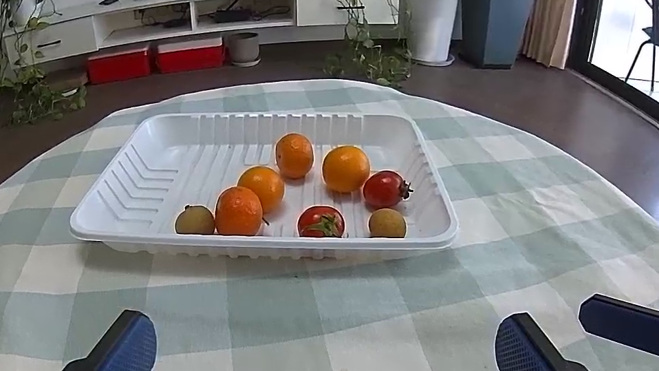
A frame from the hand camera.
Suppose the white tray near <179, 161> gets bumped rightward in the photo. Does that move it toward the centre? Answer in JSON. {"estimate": "yes"}
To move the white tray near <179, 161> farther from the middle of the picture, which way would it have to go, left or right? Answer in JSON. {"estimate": "left"}
